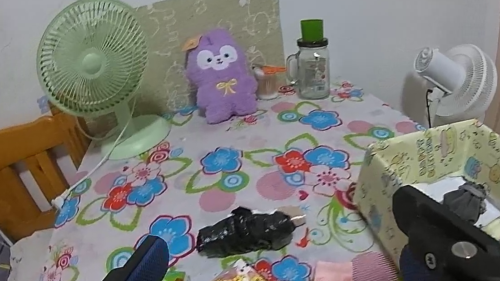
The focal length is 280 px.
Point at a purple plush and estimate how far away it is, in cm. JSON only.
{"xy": [217, 70], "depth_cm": 57.1}
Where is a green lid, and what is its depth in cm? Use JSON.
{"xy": [313, 33], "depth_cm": 58.0}
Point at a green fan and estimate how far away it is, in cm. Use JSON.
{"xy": [93, 49], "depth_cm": 35.3}
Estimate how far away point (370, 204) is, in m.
0.30
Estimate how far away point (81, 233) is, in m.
0.34
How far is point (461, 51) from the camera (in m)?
0.74
